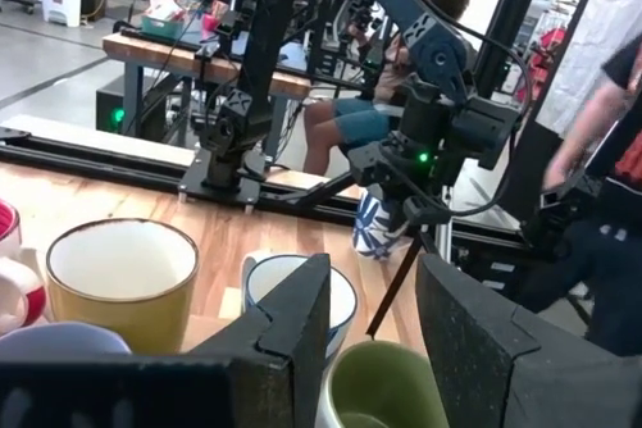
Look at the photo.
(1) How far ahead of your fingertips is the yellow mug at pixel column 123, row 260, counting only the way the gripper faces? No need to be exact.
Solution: 17 cm
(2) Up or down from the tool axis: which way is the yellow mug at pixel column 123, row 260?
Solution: down
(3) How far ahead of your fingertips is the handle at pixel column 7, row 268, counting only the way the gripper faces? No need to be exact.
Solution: 15 cm
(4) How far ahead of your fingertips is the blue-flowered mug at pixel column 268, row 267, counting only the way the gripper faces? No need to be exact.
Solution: 19 cm
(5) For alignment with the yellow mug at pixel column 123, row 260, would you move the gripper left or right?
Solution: left
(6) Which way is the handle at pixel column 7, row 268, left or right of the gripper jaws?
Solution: left
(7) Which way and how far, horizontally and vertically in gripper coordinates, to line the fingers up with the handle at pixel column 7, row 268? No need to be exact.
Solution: 24 cm to the left, 8 cm down
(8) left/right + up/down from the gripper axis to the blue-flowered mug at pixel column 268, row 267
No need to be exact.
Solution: 7 cm to the left, 11 cm down
